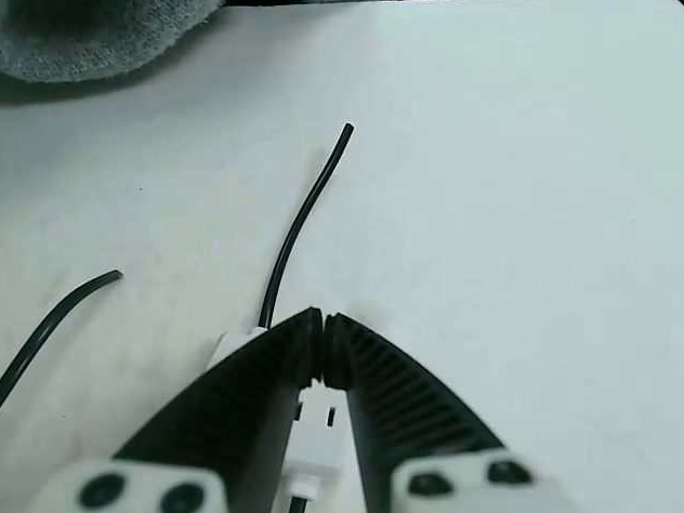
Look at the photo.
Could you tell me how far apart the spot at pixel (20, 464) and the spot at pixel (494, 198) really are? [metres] Approx. 0.243m.
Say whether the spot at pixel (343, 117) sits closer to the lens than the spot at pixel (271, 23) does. Yes.
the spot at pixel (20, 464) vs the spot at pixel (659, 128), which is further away The spot at pixel (659, 128).
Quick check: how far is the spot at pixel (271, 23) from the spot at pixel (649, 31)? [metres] Approx. 0.294m.
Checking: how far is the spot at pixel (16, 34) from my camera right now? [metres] Approx. 0.229m.
